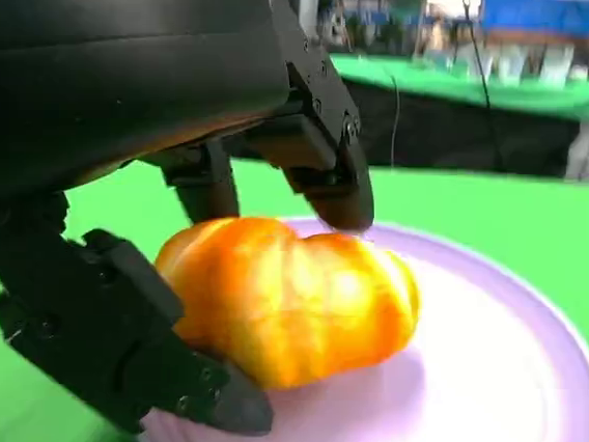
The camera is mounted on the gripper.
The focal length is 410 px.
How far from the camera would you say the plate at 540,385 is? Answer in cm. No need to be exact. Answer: around 17 centimeters
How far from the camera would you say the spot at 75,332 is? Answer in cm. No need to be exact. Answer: around 8 centimeters
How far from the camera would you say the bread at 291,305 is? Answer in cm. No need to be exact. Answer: around 13 centimeters
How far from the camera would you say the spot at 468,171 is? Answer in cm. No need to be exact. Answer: around 88 centimeters
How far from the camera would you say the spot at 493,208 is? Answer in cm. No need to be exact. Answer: around 39 centimeters
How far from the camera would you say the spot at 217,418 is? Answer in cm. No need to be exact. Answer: around 11 centimeters
